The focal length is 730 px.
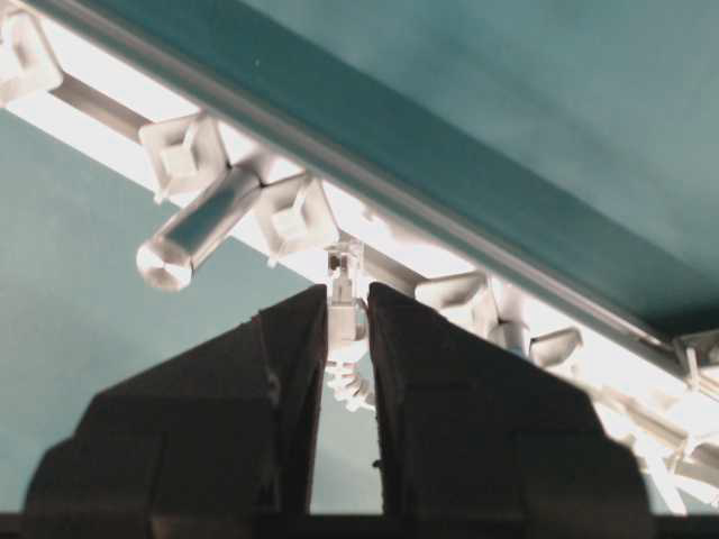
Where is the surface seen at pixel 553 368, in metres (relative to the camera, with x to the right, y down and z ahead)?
(0.055, 0.025, 0.202)

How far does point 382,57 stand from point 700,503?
18.5 cm

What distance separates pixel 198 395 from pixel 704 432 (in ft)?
0.60

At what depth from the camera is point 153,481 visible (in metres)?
0.07

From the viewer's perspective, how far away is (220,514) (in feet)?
0.22

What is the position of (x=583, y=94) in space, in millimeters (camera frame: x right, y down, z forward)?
(66, -53, 211)

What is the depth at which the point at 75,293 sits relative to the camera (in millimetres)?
251

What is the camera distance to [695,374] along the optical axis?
0.21 m

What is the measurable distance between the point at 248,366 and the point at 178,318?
0.533ft

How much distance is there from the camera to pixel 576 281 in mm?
227

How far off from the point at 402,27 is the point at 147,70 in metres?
0.07

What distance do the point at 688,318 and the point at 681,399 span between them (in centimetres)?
3.0

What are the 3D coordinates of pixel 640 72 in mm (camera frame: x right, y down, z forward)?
(82, -59, 208)

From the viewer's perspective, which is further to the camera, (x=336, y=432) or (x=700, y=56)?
(x=336, y=432)

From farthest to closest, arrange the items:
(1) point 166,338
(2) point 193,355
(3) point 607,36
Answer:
(1) point 166,338 > (3) point 607,36 > (2) point 193,355

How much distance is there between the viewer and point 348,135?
0.22m

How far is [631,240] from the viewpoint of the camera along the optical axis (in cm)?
22.3

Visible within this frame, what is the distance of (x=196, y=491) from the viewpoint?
0.07 m

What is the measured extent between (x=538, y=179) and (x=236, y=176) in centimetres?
9.0

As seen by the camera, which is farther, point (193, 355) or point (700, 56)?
point (700, 56)

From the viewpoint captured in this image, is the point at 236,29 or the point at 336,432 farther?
the point at 336,432

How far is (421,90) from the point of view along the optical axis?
0.690 ft

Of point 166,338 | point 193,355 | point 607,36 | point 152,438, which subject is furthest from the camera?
point 166,338
